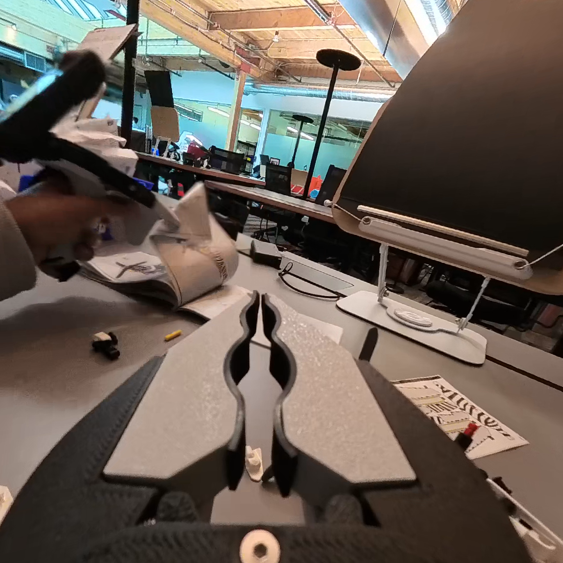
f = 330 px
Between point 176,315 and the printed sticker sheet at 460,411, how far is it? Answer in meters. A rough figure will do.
0.32 meters.
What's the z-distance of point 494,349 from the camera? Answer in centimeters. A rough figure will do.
54 centimeters.
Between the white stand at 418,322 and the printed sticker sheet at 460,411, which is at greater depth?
The white stand.
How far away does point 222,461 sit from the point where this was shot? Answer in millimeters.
64 millimeters.
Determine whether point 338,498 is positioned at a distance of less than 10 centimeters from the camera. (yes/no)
Yes.
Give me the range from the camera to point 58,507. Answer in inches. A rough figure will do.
2 inches.
